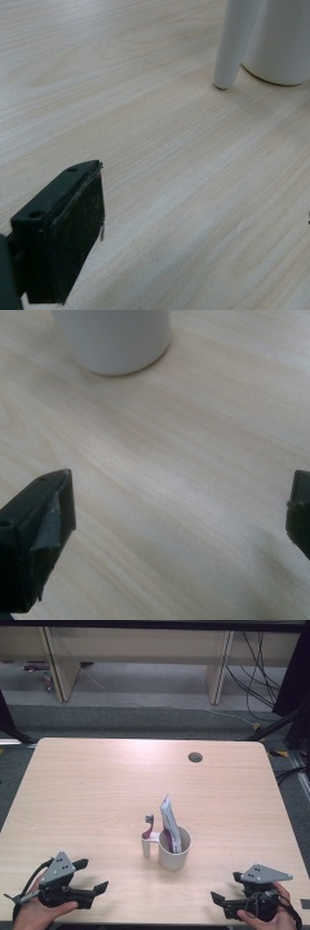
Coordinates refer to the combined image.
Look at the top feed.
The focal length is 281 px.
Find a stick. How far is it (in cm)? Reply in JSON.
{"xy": [233, 44], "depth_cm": 19.5}
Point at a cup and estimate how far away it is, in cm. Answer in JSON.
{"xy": [292, 39], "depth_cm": 21.4}
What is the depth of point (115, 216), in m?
0.144
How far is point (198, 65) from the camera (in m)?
0.244
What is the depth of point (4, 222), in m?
0.133
